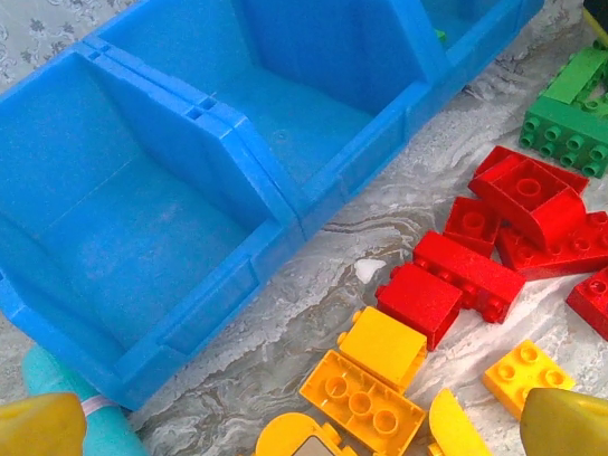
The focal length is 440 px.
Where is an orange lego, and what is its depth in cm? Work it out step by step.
Pixel: (383, 420)
Edge pixels: (312, 372), (410, 439)
Size in the image = √((410 - 312)² + (439 - 372)²) = 119 px
Real size ≈ 6.4 cm
Distance from the camera = focal length · real size / size in the image = 440 · 6.4 / 119 = 23.7 cm
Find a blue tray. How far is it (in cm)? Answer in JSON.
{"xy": [125, 197], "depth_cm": 39.9}
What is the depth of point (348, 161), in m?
0.29
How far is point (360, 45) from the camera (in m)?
0.34
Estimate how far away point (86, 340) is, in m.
0.25
